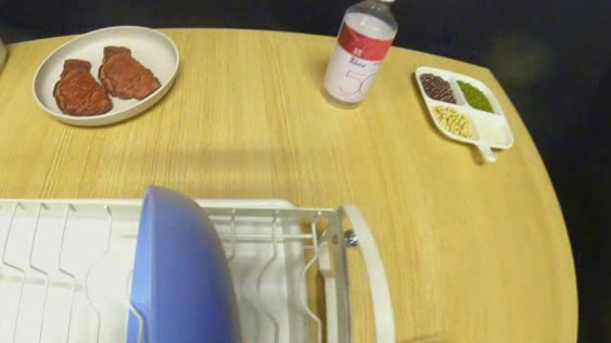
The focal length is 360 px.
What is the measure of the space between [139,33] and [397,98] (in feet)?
1.21

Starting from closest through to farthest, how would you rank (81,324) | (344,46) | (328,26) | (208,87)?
(81,324), (344,46), (208,87), (328,26)

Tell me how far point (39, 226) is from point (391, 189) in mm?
370

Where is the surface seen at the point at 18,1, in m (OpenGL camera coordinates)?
(-0.457, 0.373, -0.405)

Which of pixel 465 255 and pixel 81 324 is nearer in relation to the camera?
pixel 81 324

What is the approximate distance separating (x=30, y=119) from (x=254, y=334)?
0.39 meters

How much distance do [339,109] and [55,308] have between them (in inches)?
15.76

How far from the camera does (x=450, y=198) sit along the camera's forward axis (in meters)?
0.41

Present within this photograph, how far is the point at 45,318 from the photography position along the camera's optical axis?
0.724ft

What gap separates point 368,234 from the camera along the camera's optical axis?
22.9 centimetres

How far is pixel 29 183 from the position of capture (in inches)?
11.65

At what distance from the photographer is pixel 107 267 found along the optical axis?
264 mm

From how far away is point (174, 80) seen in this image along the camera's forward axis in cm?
41.5

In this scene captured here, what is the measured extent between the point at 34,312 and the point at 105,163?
0.19 metres

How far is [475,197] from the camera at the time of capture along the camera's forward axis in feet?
1.37

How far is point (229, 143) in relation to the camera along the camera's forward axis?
38.0cm

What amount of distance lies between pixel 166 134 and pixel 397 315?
0.33m

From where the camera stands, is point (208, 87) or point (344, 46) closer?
point (344, 46)

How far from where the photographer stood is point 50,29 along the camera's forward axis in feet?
1.57

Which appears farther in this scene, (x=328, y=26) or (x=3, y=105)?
(x=328, y=26)

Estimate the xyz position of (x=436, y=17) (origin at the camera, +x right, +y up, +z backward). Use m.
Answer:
(0.252, 0.303, -0.541)

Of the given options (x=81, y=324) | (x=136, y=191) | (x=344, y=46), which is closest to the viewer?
(x=81, y=324)

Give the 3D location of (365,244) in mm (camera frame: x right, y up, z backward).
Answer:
(40, -51, -221)
